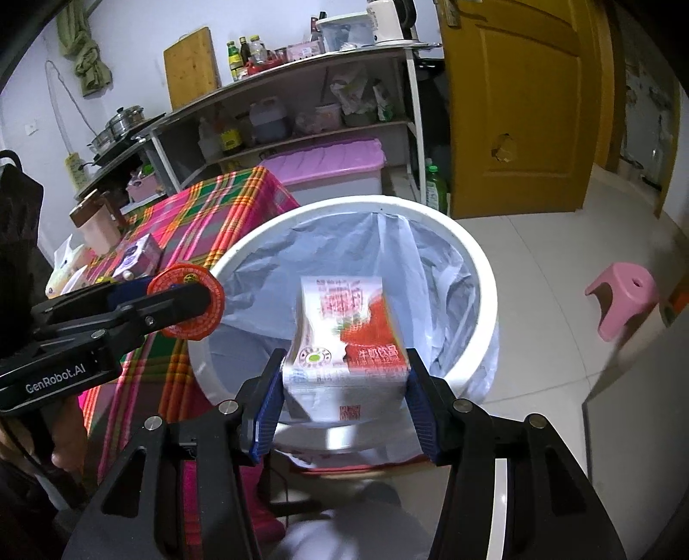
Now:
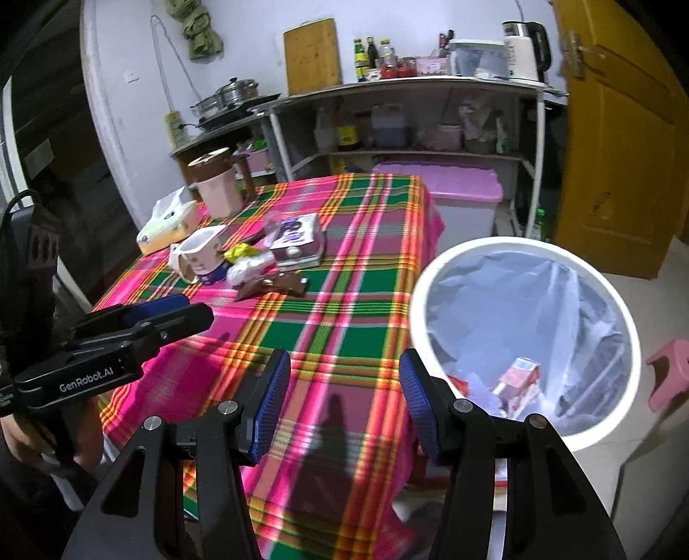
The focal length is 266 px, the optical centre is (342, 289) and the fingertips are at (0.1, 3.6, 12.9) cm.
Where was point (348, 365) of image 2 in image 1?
[152, 365]
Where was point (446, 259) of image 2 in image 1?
[241, 245]
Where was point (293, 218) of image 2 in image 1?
[133, 244]
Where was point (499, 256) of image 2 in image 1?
[311, 224]
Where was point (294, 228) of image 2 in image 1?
[132, 252]
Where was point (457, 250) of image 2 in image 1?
[256, 232]
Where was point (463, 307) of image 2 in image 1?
[286, 287]
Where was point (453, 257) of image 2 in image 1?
[250, 240]
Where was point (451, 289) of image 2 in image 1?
[259, 273]
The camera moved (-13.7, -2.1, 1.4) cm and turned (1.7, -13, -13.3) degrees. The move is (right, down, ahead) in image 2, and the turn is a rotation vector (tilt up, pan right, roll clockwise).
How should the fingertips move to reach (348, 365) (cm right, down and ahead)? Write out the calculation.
Same point in image 1: (152, 365)
Lens distortion: too large to triangulate
Depth by eye ~ 20.0 cm
Right of the camera ~ 0.4 cm
Down from the camera ~ 5.9 cm
From the fingertips = (right, down, depth) - fingertips = (0.4, 5.9, 20.0) - (0.1, 3.6, 12.9) = (0.3, 2.3, 7.1) cm
Between the fingers? no
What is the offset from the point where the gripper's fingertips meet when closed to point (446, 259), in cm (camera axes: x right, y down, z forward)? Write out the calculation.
Same point in image 1: (241, 245)
Lens distortion: too large to triangulate
Depth by eye ~ 25.6 cm
Right of the camera ~ 10.6 cm
Down from the camera ~ -3.1 cm
From the fingertips = (right, down, depth) - fingertips = (10.6, -3.1, 25.6) - (0.1, 3.6, 12.9) = (10.5, -6.7, 12.7) cm
Between the fingers? no
